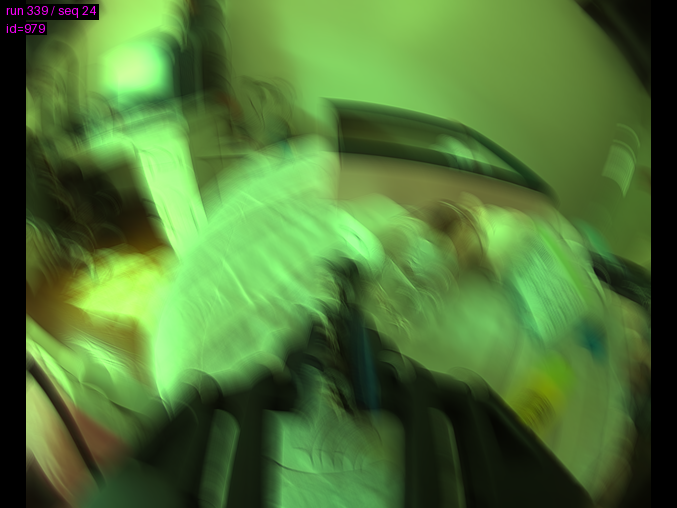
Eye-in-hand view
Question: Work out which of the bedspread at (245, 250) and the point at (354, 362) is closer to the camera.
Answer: point at (354, 362)

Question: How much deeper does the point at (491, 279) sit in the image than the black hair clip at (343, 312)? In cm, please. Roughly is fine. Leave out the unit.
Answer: 4

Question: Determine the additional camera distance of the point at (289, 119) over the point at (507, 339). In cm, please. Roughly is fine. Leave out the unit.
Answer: 103

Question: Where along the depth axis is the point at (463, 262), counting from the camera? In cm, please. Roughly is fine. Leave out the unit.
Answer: 16

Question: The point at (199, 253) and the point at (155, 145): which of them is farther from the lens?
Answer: point at (155, 145)

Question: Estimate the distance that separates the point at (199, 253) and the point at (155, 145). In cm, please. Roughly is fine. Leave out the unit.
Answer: 97

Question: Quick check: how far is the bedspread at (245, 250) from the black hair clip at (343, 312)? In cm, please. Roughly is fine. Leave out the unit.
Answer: 9

